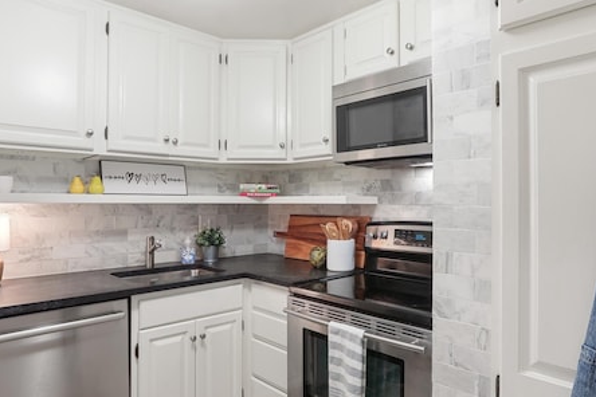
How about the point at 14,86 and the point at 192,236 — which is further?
the point at 192,236

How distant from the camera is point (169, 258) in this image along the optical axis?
2.77 m

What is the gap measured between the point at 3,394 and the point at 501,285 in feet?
6.06

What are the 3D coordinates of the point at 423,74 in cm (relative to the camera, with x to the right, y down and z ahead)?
(56, -55, 180)

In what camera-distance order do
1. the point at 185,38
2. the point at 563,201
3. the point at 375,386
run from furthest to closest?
the point at 185,38 → the point at 375,386 → the point at 563,201

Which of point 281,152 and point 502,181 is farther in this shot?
point 281,152

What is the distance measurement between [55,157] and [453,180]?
213cm

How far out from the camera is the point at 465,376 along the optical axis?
124 centimetres

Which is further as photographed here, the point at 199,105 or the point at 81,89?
the point at 199,105

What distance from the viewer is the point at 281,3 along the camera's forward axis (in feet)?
7.43

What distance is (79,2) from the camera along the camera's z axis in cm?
219

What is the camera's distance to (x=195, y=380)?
215 centimetres

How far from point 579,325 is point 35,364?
6.30ft

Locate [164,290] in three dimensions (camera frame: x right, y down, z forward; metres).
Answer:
(-0.67, 0.47, 2.06)

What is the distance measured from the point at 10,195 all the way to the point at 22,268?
1.62ft

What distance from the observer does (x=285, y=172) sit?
318 cm

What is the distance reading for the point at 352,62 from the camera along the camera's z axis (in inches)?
91.6

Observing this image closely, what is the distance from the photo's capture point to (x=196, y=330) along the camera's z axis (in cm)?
217

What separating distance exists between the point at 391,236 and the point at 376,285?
0.40 m

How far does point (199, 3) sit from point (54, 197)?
126cm

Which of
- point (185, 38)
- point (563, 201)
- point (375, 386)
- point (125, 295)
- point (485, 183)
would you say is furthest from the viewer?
point (185, 38)

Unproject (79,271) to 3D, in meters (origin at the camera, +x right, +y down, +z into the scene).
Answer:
(-1.27, 0.43, 2.41)

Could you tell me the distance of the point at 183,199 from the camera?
8.32 ft
